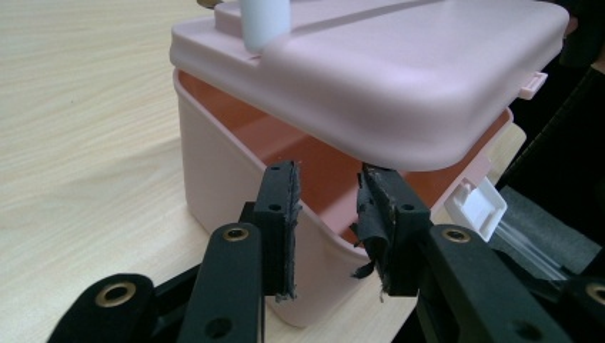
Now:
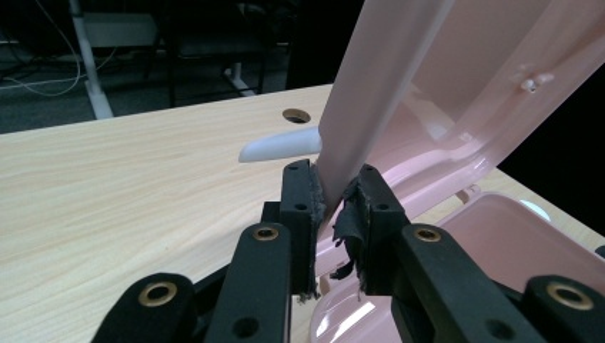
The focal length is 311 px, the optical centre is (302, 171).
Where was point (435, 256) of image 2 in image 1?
on the gripper
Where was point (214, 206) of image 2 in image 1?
[122, 71]
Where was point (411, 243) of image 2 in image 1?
on the gripper
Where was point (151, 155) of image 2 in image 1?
[47, 27]
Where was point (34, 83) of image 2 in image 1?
out of view
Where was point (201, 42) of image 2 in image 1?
out of view
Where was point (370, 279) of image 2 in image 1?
on the gripper
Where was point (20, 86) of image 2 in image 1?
out of view
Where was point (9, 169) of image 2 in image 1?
out of view
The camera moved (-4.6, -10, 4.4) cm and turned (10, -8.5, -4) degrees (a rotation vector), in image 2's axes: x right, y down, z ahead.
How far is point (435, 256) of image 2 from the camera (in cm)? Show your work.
Same point in image 1: it moves with the camera, so can't triangulate
Estimated depth ≈ 6.4 cm
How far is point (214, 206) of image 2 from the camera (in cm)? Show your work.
Same point in image 1: (122, 71)
Lens distortion: small
Corrected for the turn = (122, 71) rotated by (-10, 8.5, 4) degrees = (190, 124)
Parallax in y = 124 − 206 = -82 px
Pixels from centre = 124 − 171 = -47 px
Depth = (focal length × move down − pixels from centre × move ahead) ÷ parallax = (311 × (-10) − (-47) × 4.4) ÷ (-82) = (-3110 − (-206.8)) ÷ (-82) = -2903.2 ÷ (-82) = 35.4 cm
